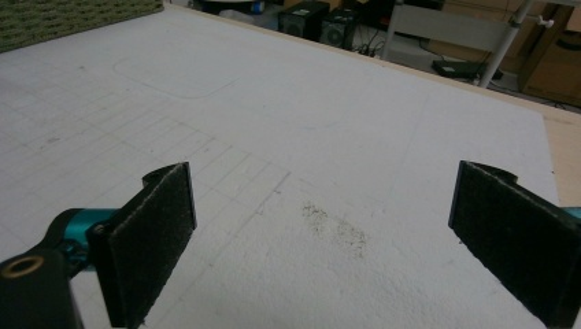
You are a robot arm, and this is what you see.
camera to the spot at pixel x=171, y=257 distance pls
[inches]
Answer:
approximately 3.2 in
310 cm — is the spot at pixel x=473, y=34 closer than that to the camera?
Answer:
yes
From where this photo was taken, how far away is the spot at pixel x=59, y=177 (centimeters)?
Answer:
approximately 21.7 cm
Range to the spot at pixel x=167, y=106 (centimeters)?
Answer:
approximately 29.9 cm
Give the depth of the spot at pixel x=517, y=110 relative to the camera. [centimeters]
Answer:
approximately 34.6 cm
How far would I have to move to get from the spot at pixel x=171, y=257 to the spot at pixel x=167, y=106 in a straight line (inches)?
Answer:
approximately 9.8 in
